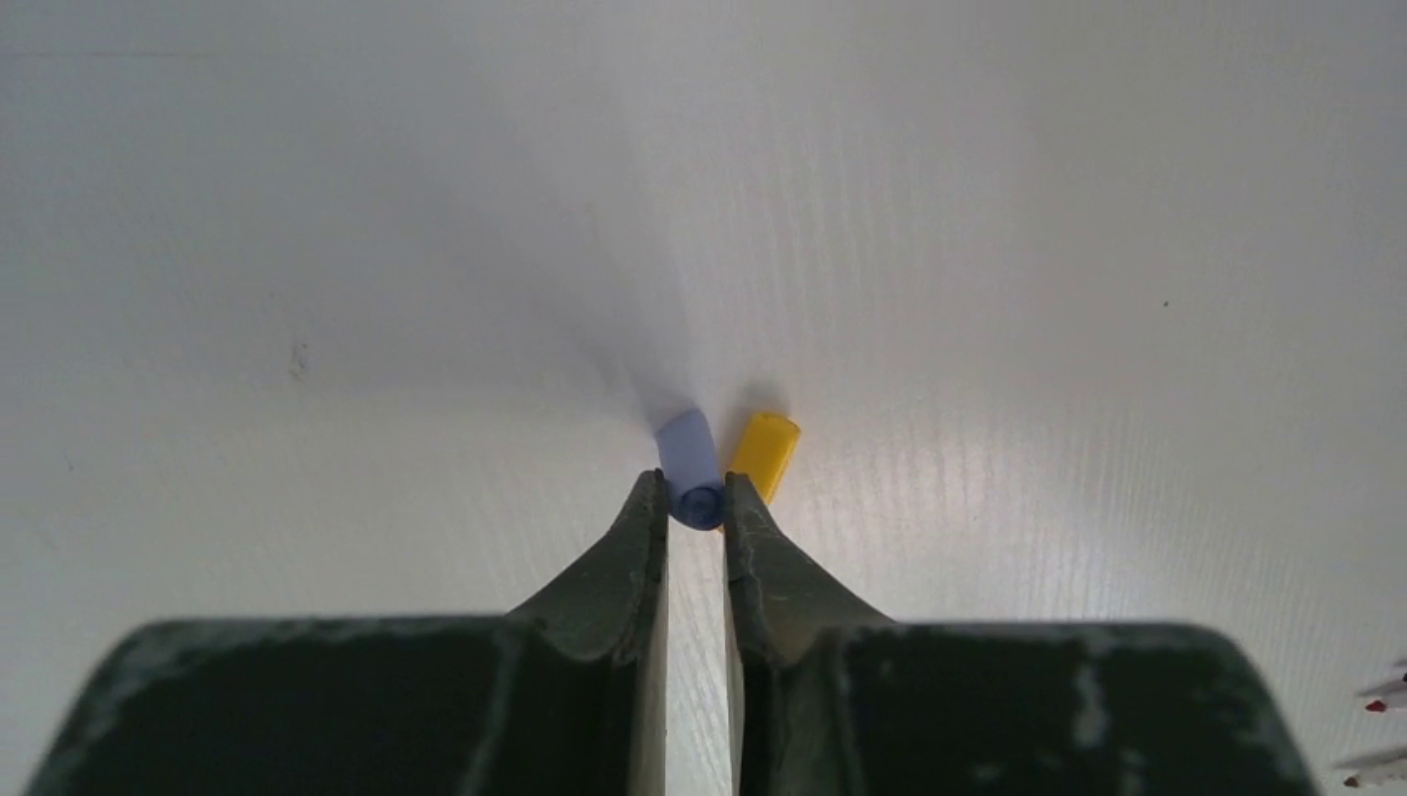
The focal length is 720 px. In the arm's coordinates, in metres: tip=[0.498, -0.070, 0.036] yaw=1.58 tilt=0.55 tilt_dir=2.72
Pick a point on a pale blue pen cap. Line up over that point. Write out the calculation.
Pale blue pen cap: at (681, 438)
Going straight down, the gripper lands at: (685, 458)
Error right in the image ≈ -0.001 m
Error up in the image ≈ 0.004 m
Image right, in the arm's axes = (cos(yaw), sin(yaw)) = (cos(1.58), sin(1.58)) = (-0.009, 1.000)
Image up, in the arm's axes = (-sin(yaw), cos(yaw)) = (-1.000, -0.009)
Move = error right · image right + error up · image up = -0.001 · (-0.009, 1.000) + 0.004 · (-1.000, -0.009) = (-0.004, -0.001) m
Goal = tip + move = (0.498, -0.070) + (-0.004, -0.001) = (0.494, -0.071) m
Distance to move = √((-0.004)² + (-0.001)²) = 0.004 m
Lined up before the move (within 0.02 m)? 0.004 < 0.02, so yes
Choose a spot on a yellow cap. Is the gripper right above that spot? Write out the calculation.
Yellow cap: at (769, 435)
Going straight down, the gripper lands at: (685, 458)
Error right in the image ≈ 0.019 m
Error up in the image ≈ 0.003 m
Image right, in the arm's axes = (cos(yaw), sin(yaw)) = (cos(1.58), sin(1.58)) = (-0.009, 1.000)
Image up, in the arm's axes = (-sin(yaw), cos(yaw)) = (-1.000, -0.009)
Move = error right · image right + error up · image up = 0.019 · (-0.009, 1.000) + 0.003 · (-1.000, -0.009) = (-0.003, 0.019) m
Goal = tip + move = (0.498, -0.070) + (-0.003, 0.019) = (0.495, -0.051) m
Distance to move = √((-0.003)² + 0.019²) = 0.019 m
Lined up (within 0.02 m)? 0.019 < 0.02, so yes
